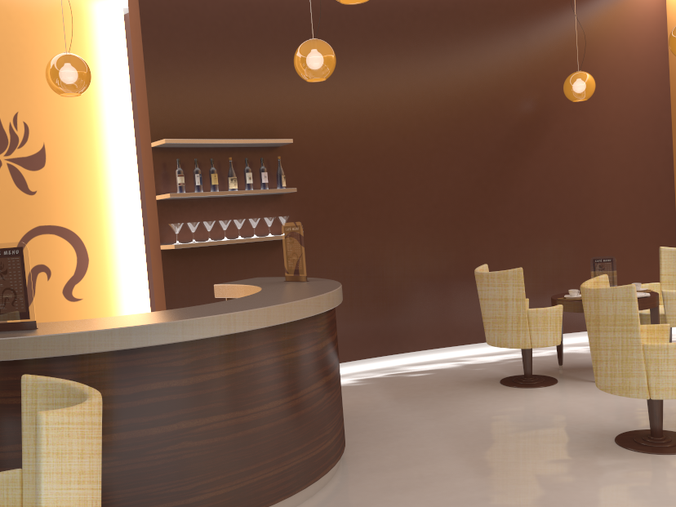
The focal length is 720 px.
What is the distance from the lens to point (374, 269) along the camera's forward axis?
7290 millimetres

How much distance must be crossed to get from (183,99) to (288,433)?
358cm

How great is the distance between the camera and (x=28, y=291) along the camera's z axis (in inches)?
131

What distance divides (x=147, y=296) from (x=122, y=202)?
36.7 inches

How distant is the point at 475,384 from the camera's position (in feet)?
20.7

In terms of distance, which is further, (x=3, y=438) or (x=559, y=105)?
(x=559, y=105)

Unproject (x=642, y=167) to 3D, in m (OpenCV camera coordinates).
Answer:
(3.30, -0.93, 7.99)

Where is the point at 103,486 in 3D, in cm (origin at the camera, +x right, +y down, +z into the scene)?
(-106, 106, 321)

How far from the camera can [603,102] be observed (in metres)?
7.91

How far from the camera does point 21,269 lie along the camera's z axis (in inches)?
131

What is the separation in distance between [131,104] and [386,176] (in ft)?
8.46

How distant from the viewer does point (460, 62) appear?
7.57m

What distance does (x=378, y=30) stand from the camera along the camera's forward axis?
728cm

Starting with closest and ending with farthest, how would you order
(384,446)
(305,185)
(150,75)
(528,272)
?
(384,446) → (150,75) → (305,185) → (528,272)

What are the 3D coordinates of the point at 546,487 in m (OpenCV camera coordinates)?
(1.11, 1.25, 3.87)

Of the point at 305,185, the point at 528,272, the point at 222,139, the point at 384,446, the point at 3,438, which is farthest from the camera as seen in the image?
the point at 528,272

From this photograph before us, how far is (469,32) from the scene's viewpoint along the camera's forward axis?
7581 millimetres

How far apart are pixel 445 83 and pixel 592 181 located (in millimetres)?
1939

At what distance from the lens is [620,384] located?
14.0ft

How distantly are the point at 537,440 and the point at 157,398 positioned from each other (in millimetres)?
2576

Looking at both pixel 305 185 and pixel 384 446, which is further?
pixel 305 185

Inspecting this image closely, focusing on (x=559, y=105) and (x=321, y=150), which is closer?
(x=321, y=150)

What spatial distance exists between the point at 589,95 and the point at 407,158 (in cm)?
185
